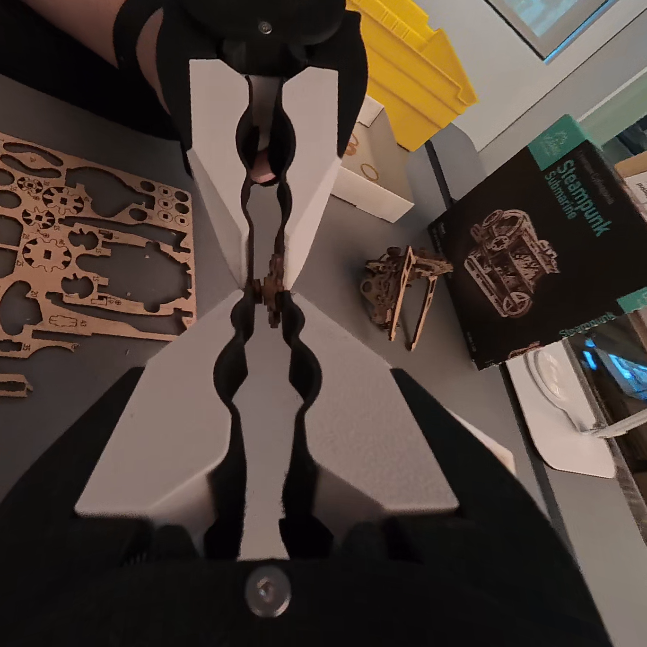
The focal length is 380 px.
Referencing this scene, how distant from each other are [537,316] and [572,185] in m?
0.122

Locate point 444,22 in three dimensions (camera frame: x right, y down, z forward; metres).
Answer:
(0.755, -1.950, 2.611)

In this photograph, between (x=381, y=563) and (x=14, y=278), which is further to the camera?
(x=14, y=278)

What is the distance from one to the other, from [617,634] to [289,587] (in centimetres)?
46.1

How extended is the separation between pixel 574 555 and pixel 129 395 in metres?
0.443

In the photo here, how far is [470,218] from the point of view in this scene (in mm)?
463

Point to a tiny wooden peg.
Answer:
(259,289)

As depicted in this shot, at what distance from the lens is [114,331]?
19.9 cm

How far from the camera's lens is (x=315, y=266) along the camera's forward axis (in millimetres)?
341

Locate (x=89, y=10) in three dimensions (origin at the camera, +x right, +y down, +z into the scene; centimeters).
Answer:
(-15.6, -20.7, 23.5)

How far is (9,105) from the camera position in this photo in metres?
0.223

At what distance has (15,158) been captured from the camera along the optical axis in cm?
20.8

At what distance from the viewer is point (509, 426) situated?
0.411 metres

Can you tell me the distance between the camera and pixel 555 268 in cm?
37.8

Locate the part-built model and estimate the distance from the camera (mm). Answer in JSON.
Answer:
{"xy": [398, 288], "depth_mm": 323}

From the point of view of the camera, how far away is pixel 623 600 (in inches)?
15.37

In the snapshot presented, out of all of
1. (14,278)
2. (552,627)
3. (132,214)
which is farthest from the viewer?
(132,214)

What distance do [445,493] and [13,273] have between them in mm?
221
